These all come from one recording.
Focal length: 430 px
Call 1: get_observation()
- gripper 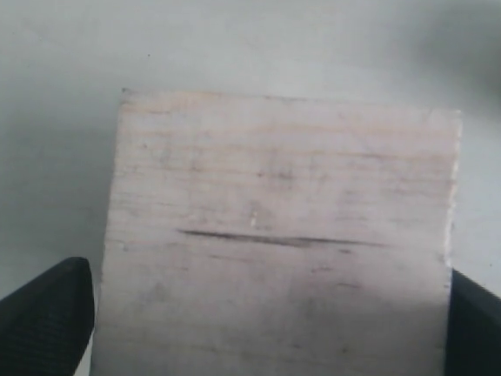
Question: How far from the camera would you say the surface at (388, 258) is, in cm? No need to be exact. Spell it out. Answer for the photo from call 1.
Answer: ten centimetres

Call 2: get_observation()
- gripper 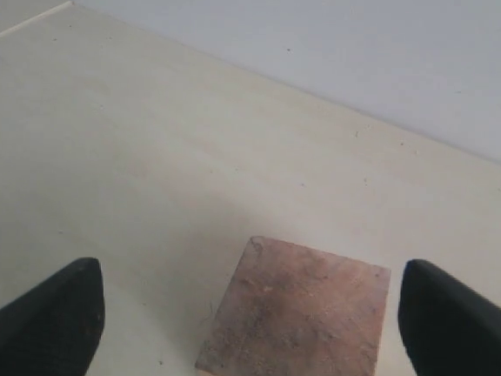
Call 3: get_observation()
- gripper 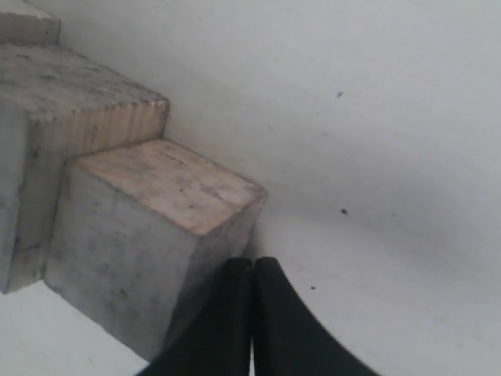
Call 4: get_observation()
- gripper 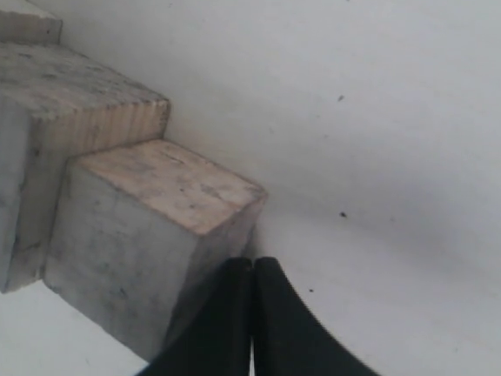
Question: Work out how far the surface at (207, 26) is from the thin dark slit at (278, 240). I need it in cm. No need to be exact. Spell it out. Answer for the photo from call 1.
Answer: twelve centimetres

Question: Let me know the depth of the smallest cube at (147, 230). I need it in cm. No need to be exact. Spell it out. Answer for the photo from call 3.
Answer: ten centimetres

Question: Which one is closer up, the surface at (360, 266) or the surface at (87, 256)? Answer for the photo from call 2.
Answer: the surface at (360, 266)

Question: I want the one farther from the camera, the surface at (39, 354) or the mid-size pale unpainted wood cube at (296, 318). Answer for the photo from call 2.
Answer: the mid-size pale unpainted wood cube at (296, 318)

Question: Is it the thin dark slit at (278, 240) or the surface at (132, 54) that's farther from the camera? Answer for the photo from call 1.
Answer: the surface at (132, 54)

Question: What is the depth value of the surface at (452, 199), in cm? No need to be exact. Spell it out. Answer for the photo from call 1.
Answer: ten centimetres

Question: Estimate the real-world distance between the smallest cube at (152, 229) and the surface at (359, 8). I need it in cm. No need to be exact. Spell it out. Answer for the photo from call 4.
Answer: seven centimetres

